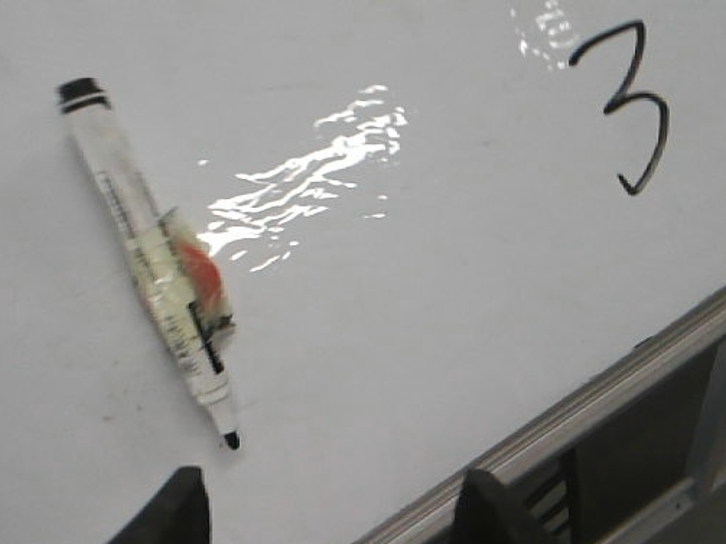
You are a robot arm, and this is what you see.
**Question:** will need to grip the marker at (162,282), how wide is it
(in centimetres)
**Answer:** Approx. 1.6 centimetres.

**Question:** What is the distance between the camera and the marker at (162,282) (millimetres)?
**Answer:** Approx. 241 millimetres.

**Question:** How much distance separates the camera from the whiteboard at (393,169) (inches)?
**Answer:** Approx. 10.9 inches.

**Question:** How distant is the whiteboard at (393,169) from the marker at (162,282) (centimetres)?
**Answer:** Approx. 10.0 centimetres.

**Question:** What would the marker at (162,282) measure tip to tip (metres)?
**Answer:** Approx. 0.136 metres.

